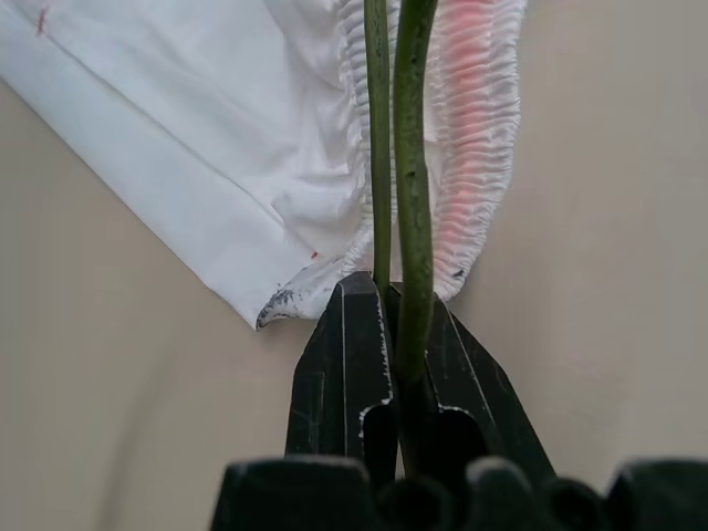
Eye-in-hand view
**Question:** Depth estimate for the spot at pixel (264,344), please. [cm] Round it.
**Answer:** 17

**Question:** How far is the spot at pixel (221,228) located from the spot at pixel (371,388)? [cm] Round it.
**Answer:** 12

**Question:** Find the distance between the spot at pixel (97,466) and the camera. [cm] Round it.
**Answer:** 16

